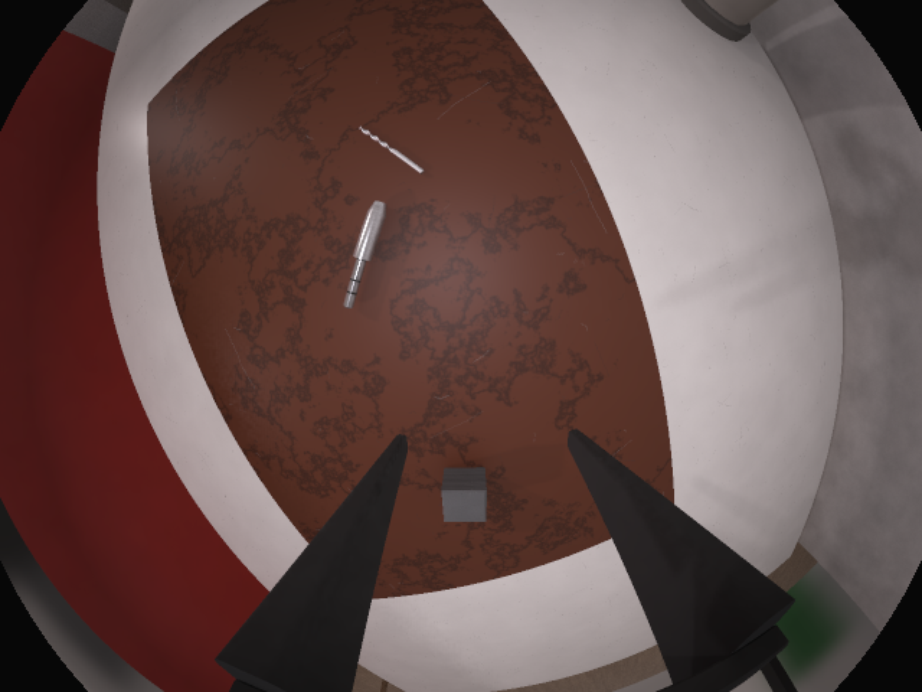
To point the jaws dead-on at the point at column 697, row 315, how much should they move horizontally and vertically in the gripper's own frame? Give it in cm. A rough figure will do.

Right by 16 cm, then up by 5 cm.

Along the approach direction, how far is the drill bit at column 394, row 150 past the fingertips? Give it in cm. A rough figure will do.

About 7 cm.

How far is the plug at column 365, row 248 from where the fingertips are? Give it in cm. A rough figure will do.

About 12 cm.

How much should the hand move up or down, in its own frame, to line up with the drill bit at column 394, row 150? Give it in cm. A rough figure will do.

Up by 15 cm.

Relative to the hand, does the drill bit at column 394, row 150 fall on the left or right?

Left.

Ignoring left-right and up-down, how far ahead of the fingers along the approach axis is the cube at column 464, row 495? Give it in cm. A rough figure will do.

About 4 cm.

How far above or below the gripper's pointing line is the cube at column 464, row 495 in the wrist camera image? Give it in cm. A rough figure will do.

Down by 6 cm.

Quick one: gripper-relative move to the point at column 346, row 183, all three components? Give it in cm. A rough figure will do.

Left by 8 cm, then up by 13 cm, then forward by 7 cm.

